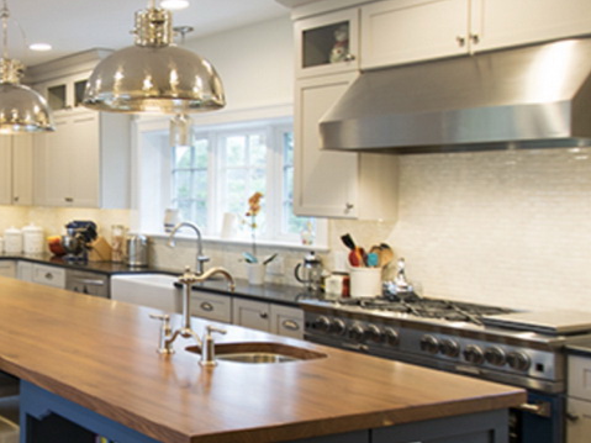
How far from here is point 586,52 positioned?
369cm

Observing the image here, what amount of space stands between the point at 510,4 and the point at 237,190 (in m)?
3.00

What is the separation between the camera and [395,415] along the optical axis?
2.16 metres

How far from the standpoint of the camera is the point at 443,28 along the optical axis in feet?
14.3

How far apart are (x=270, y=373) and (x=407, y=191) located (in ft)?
8.54

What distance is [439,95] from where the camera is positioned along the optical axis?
419 cm

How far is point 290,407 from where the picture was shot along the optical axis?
2.16 metres

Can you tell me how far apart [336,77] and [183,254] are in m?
2.55

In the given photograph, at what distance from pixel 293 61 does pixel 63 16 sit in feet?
5.12

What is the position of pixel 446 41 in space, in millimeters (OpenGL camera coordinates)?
(691, 823, -4354)

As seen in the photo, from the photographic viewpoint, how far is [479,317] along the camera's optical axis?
4.05 m

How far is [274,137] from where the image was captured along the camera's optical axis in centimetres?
623

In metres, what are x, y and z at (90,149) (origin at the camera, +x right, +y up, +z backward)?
(-1.67, 0.58, -7.61)

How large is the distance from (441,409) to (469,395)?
0.12 m

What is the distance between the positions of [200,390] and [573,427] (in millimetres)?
1744

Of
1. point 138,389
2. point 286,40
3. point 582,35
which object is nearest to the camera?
point 138,389

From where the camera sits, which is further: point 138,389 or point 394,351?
point 394,351

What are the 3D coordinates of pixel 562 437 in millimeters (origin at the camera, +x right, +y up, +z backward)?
(1012, -820, -3496)

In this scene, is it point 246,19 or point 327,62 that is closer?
point 327,62

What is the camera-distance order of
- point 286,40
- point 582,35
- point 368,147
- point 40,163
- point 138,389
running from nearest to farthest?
point 138,389 < point 582,35 < point 368,147 < point 286,40 < point 40,163

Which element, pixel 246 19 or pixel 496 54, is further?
pixel 246 19

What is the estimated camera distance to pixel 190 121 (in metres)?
6.56

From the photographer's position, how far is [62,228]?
8.69 metres
